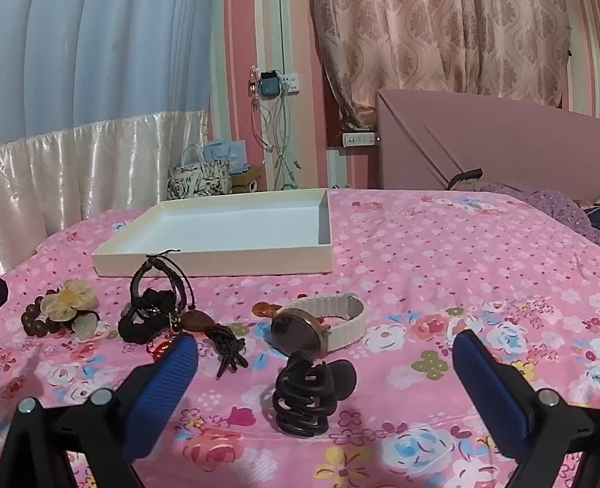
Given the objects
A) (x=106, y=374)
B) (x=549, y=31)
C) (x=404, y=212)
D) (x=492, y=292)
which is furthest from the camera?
(x=549, y=31)

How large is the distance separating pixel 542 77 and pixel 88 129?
194.6 centimetres

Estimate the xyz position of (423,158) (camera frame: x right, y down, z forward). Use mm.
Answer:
(527, -370, 1217)

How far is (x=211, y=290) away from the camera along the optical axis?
0.326 m

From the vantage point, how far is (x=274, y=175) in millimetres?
1430

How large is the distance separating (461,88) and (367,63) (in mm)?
467

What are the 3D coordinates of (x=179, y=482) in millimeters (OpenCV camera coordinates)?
(-72, 135, 127)

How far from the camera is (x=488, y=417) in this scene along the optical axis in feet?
0.224

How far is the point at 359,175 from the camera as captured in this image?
4.601ft

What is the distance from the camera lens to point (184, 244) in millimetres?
450

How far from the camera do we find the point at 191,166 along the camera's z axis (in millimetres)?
1020

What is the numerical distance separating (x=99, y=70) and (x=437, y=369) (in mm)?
910

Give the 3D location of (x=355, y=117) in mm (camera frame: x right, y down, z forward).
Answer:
(241, -567, 1291)

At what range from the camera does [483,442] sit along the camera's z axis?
0.129 meters

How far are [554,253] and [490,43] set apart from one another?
132.4 centimetres

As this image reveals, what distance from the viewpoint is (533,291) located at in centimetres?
25.0

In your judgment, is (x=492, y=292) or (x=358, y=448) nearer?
(x=358, y=448)

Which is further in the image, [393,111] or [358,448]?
[393,111]

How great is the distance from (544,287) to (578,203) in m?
1.504

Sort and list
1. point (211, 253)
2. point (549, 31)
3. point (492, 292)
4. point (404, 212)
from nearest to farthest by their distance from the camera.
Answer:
point (492, 292)
point (211, 253)
point (404, 212)
point (549, 31)

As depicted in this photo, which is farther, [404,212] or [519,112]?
[519,112]

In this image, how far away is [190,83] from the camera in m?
1.145

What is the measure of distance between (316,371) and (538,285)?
26.8 centimetres
